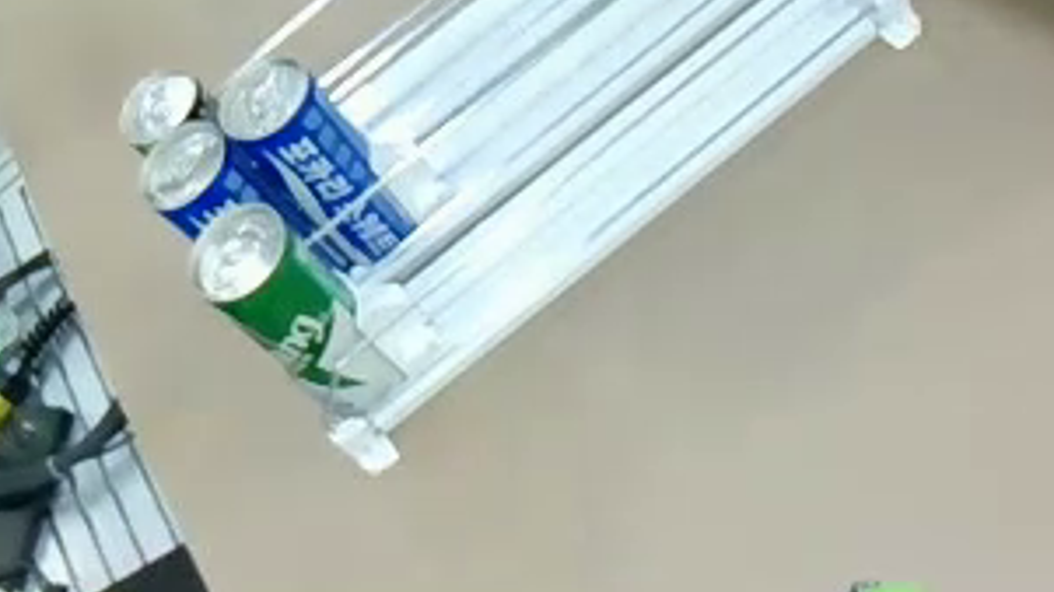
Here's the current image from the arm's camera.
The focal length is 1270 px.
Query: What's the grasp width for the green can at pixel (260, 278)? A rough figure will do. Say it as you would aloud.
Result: forty-six millimetres
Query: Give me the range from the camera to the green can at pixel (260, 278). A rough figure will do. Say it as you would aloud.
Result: five hundred fifty-nine millimetres
